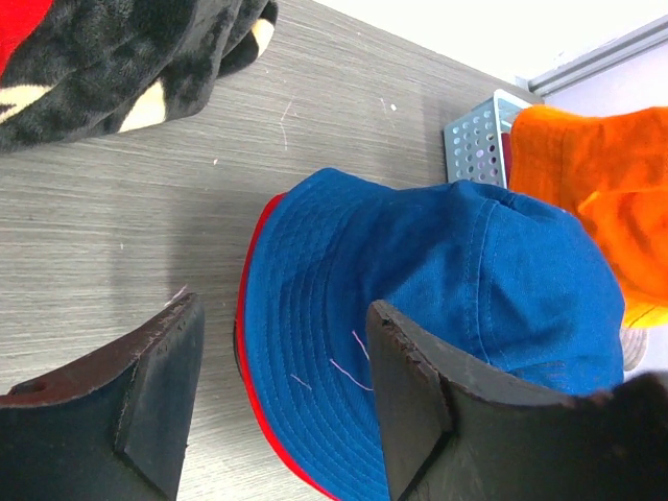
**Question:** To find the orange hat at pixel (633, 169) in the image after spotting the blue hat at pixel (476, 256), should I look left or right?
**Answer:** Right

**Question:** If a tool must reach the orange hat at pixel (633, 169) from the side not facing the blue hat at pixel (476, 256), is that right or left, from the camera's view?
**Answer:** Right

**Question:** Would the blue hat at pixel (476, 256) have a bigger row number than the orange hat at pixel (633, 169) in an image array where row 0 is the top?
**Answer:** Yes

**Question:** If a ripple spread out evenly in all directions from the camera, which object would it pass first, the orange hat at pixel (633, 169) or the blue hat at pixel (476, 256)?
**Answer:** The blue hat

